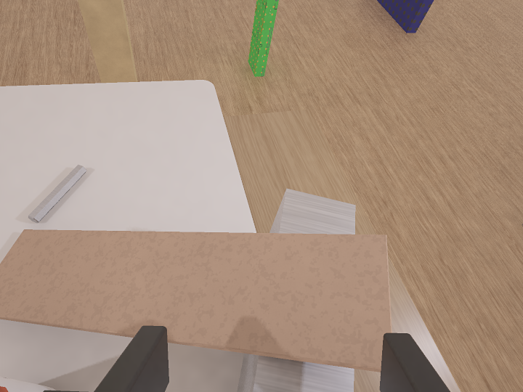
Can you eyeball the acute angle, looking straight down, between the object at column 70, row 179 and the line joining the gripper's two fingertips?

71 degrees

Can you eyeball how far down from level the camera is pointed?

55 degrees

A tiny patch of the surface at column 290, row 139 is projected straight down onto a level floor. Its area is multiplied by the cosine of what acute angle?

0 degrees

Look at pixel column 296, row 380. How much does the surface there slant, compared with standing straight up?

90 degrees

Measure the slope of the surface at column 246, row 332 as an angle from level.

25 degrees

